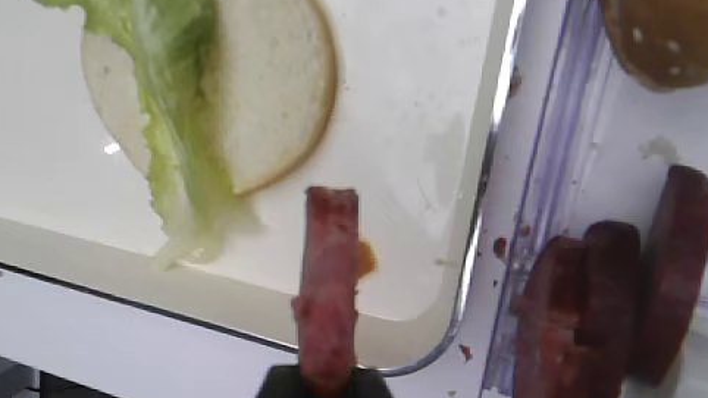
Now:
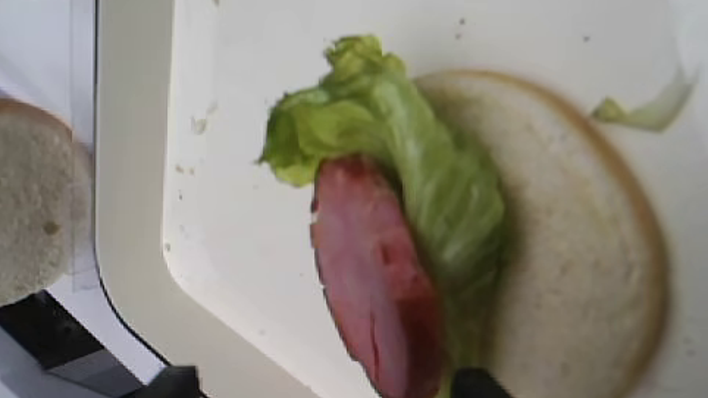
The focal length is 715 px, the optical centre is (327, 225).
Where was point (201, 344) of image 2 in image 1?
out of view
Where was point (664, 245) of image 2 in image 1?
[327, 20]
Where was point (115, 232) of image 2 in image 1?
out of view
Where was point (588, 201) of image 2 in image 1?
out of view
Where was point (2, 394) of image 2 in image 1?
out of view
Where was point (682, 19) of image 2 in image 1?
out of view
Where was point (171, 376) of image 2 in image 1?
on the gripper
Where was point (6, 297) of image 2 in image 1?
out of view
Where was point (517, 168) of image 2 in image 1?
out of view
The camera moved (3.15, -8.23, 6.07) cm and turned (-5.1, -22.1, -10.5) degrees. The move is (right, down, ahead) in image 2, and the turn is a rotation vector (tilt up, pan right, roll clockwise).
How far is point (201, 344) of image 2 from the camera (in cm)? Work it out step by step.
Match in image 1: out of view, so can't triangulate
Depth ≈ 26.3 cm
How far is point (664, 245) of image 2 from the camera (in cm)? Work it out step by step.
Match in image 1: (327, 20)
Lens distortion: small
Corrected for the turn = (327, 20) rotated by (5.1, 22.1, 10.5) degrees = (671, -42)
Disparity in y = -42 − 245 = -287 px
Pixels from centre = -42 − 225 = -267 px
Depth = (focal length × move down − pixels from centre × move ahead) / disparity = (715 × (-8.23) − (-267) × 6.07) / (-287) = (-5884.45 − (-1620.69)) / (-287) = -4263.76 / (-287) = 14.9 cm
